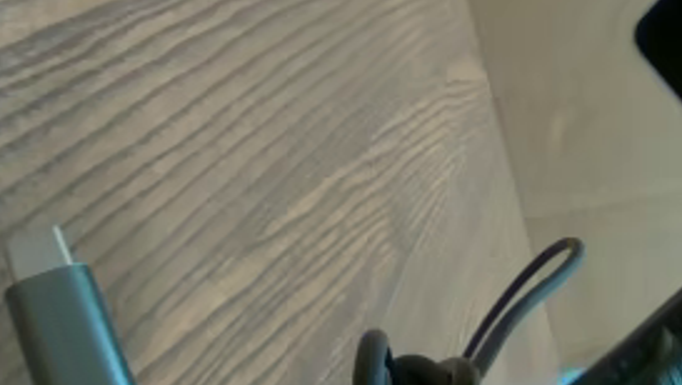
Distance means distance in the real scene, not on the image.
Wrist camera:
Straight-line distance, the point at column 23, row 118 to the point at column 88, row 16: 49 mm.
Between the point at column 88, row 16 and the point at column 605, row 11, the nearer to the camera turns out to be the point at column 88, row 16.
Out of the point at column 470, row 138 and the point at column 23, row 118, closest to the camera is the point at column 23, row 118.
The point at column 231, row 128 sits 320 mm from the camera.
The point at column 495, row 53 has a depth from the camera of 976 mm.
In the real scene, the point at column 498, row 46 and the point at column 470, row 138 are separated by 231 mm, point to point.
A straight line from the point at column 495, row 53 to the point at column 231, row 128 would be 709 mm long.
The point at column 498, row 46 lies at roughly 973 mm from the camera.
